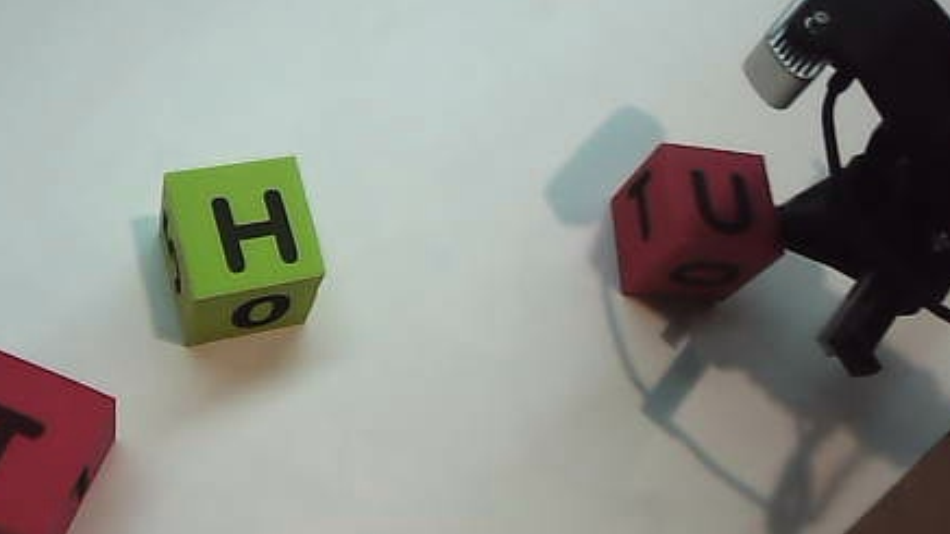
Query: Which side of the red block located at (698, 234), left or right as the camera sees it, would you poke so that it slides farther from the lime green block located at (242, 249)?
Options: left | right
Result: left
Query: Is the x-value of the lime green block located at (242, 249) larger than that of the red block located at (698, 234) in the image?
Options: no | yes
Result: no
